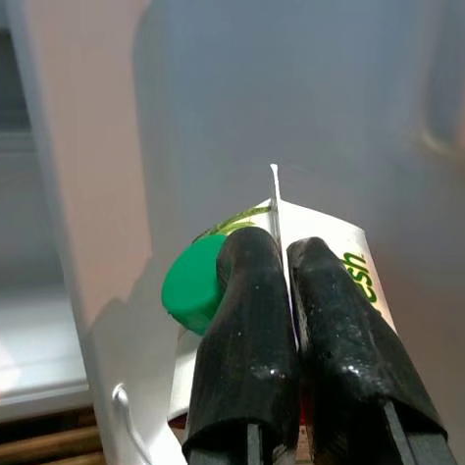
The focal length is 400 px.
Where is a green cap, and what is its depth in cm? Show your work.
Position in the image: (196, 285)
Opposite edges: (178, 322), (216, 232)
Size in the image = sqrt((216 - 178)**2 + (322 - 232)**2) = 98 px
Physical size ~ 2.7 cm
Depth = focal length * physical size / size in the image = 400 * 2.7 / 98 = 11.0 cm
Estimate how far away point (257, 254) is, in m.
0.080
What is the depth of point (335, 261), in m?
0.079
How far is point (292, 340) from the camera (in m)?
0.063
